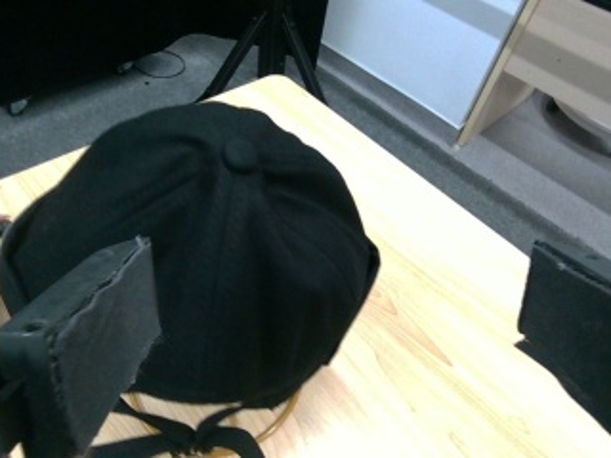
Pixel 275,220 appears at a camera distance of 7.3 inches.
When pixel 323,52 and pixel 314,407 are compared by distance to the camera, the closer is pixel 314,407.
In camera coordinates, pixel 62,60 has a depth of 53.3 inches.
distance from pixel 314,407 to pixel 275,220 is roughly 9.6 inches
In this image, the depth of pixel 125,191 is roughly 6.9 inches.
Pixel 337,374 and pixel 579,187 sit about 60.3 inches from each other.
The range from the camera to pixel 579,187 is 60.2 inches.
